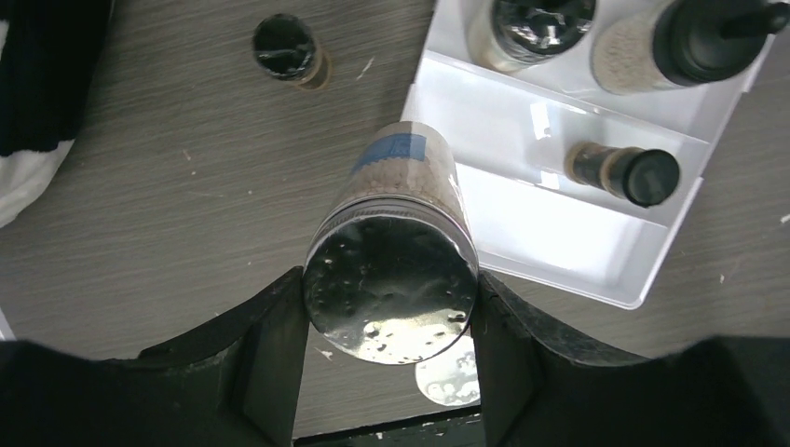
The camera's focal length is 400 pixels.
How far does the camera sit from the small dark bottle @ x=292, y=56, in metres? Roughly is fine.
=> 0.26
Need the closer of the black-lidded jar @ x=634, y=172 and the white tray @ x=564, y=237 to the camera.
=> black-lidded jar
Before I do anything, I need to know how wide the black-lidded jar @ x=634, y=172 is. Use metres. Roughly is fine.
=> 0.04
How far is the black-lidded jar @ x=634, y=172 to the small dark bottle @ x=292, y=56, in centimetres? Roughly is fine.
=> 25
